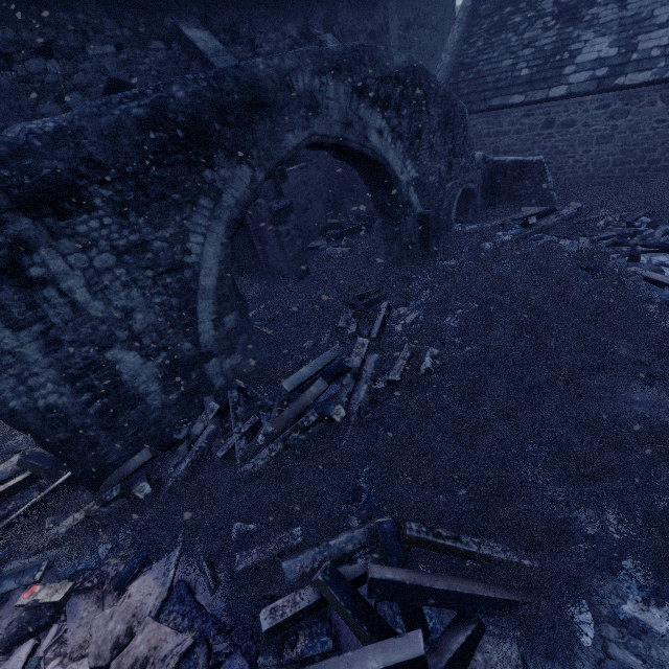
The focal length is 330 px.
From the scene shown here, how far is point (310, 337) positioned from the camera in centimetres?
676

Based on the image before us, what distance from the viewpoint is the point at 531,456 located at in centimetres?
384

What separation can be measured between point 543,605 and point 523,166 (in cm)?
1053

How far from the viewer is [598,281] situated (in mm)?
6652

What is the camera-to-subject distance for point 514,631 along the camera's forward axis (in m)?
2.87

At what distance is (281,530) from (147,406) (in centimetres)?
270

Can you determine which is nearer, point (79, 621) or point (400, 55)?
point (79, 621)

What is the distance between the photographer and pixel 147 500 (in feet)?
15.6

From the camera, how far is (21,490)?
5125 mm

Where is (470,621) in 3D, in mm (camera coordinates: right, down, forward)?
(1241, 2610, 3043)

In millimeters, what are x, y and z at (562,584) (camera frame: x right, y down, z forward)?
(2135, 2340, 3127)

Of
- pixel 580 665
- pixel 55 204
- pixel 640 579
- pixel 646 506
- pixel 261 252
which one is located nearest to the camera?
pixel 580 665

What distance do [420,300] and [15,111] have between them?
8357 mm

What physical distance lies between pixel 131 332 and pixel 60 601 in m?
3.25

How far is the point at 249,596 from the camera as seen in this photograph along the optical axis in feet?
11.2

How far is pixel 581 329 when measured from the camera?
17.2 feet

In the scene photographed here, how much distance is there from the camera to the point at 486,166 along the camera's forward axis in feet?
33.2

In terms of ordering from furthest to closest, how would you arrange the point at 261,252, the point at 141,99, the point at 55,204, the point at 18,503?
the point at 261,252 → the point at 18,503 → the point at 141,99 → the point at 55,204

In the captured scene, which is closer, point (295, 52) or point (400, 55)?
point (295, 52)

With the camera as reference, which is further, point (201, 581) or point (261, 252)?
point (261, 252)

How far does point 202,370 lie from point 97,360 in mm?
1480

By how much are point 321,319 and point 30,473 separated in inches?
219

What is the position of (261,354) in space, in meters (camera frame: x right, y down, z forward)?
(-1.36, 0.38, 6.27)
